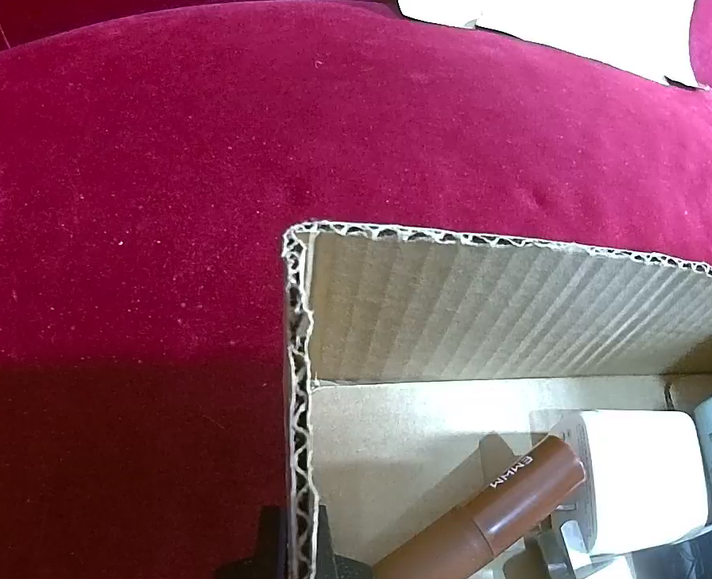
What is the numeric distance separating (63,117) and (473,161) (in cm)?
20.2

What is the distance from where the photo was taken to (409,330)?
12.4 cm

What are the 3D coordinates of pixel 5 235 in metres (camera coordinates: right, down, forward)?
(-0.140, -0.030, 0.163)

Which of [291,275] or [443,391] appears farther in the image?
[443,391]

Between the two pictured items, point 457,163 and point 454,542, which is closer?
point 454,542

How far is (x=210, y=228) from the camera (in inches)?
6.81

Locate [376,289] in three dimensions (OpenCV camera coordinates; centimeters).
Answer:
(0.4, 0.0, 10.8)

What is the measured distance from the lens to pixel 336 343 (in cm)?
12.5

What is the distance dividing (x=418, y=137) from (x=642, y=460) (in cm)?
16.3

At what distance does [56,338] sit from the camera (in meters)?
0.140

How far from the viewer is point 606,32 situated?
0.333m

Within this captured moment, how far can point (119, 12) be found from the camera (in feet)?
0.994

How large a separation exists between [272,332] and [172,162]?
0.094 metres

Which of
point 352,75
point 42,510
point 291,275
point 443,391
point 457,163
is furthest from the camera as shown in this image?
point 352,75

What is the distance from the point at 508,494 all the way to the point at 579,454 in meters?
0.030

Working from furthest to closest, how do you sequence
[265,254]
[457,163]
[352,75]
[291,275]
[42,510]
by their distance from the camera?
[352,75], [457,163], [265,254], [42,510], [291,275]

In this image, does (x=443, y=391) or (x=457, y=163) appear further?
(x=457, y=163)

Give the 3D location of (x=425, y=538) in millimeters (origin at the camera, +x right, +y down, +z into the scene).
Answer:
(18, 59, 106)

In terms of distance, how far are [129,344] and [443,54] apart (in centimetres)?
24.6

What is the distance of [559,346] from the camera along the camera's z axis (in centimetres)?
13.8

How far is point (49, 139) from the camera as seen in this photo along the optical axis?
0.199 meters

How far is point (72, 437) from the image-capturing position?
4.83 inches

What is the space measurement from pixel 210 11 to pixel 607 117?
0.263 metres
